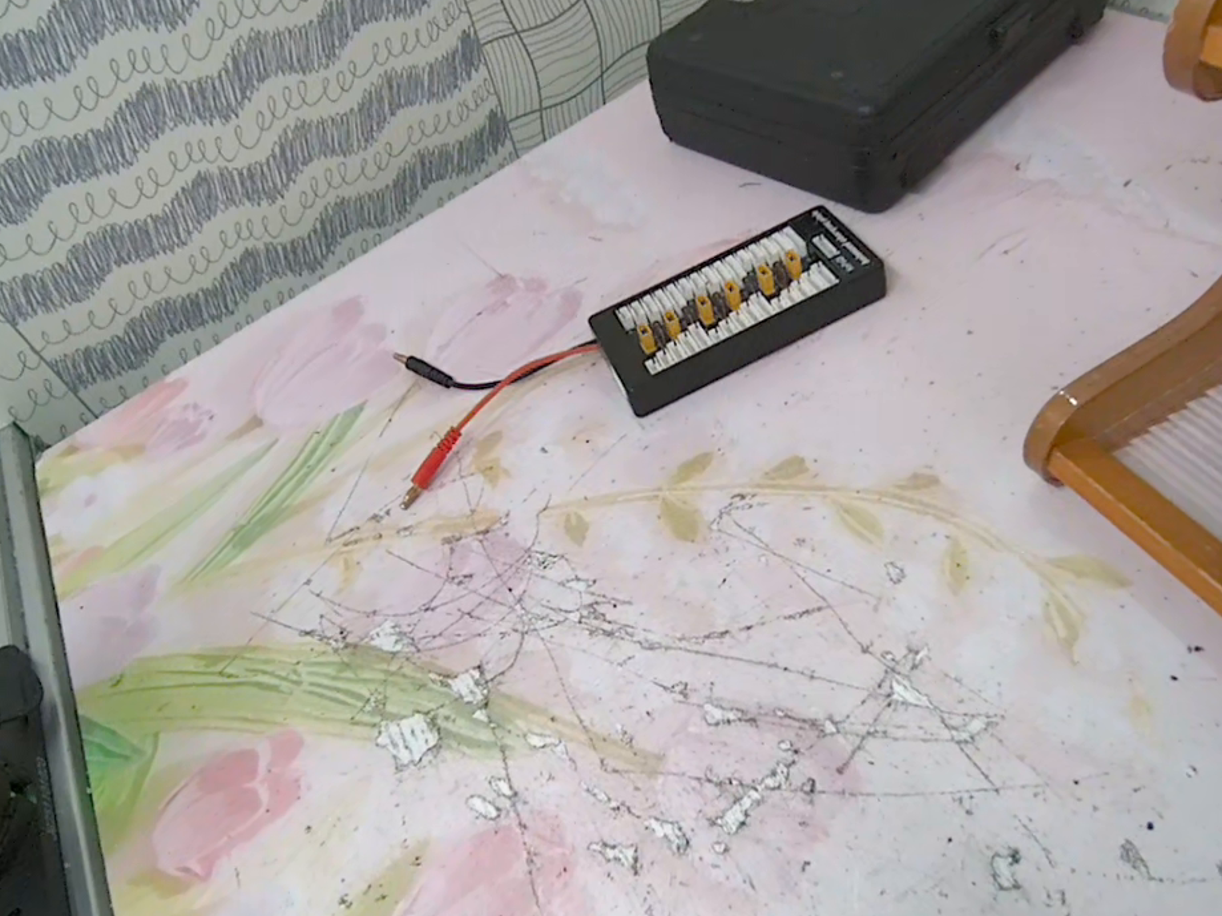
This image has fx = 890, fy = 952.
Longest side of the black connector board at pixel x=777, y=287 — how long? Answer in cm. Approx. 14.0 cm.
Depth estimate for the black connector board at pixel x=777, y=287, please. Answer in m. Approx. 0.455 m.
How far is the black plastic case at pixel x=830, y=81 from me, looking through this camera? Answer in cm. Approx. 47.3 cm.
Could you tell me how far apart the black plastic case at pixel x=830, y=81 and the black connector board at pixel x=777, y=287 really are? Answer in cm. Approx. 11.1 cm.
